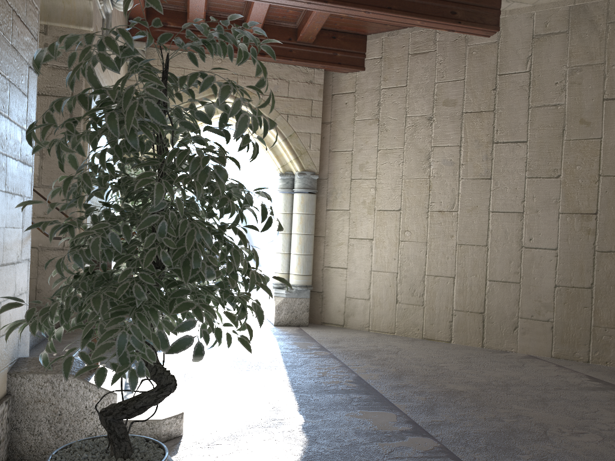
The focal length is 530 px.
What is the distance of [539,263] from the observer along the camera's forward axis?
5.05m

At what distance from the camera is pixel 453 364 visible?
176 inches

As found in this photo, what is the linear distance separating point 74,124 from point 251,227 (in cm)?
53

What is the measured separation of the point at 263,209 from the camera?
1691 millimetres

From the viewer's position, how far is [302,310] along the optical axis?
6.07m

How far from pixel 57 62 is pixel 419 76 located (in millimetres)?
3623

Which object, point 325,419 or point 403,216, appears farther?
point 403,216

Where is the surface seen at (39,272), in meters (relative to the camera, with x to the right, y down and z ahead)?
(-1.80, 0.11, 3.57)

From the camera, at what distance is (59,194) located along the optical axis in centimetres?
152

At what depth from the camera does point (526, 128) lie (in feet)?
16.8

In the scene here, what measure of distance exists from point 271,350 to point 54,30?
2.92 metres

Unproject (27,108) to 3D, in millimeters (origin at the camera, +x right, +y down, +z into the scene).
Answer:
(-1165, -613, 2217)

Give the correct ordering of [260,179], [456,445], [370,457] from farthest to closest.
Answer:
1. [260,179]
2. [456,445]
3. [370,457]

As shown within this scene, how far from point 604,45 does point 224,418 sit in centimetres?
458

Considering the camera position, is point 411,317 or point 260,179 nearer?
point 411,317

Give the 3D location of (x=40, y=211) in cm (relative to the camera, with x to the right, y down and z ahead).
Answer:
(-178, -29, 356)

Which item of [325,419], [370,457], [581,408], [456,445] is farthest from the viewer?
[581,408]

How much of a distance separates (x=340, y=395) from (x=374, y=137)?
3.43m

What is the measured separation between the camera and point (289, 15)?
18.3 feet

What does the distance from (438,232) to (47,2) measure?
3969 mm

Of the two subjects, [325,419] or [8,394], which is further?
[325,419]

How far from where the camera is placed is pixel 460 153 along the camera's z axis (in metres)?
5.44

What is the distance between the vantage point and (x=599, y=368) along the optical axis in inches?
183
